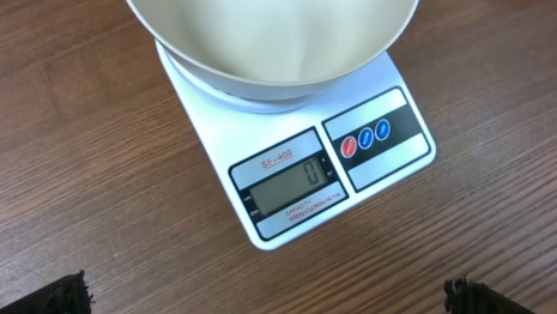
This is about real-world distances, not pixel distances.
Measured point to point, the spot at (483, 243) and the spot at (212, 189) are 0.21m apart.
Seen from the camera, the spot at (278, 24) lies at a depth of 0.27m.
Comparing the spot at (212, 189) with the spot at (540, 34), the nearer to the camera is the spot at (212, 189).
The estimated distance from the spot at (115, 1) to the spot at (540, 34) is 0.36m.
The real-world distance between the spot at (379, 193) and the spot at (278, 24) is approximately 0.14m.
